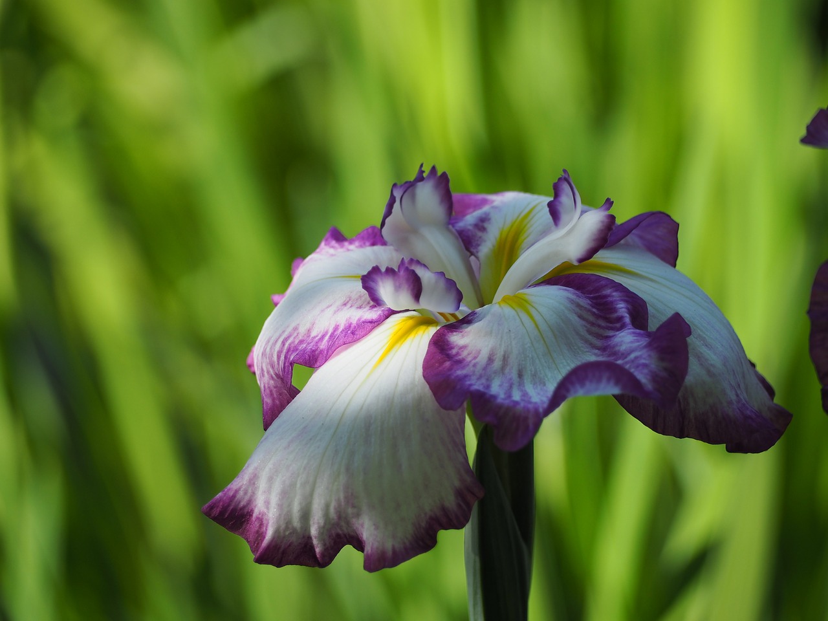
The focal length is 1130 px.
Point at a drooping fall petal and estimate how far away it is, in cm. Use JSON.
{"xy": [319, 313], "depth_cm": 28.4}
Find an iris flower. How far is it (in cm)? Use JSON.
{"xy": [477, 352], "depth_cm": 25.1}
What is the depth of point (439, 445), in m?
0.246
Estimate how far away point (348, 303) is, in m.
0.285
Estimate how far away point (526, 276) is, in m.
0.290
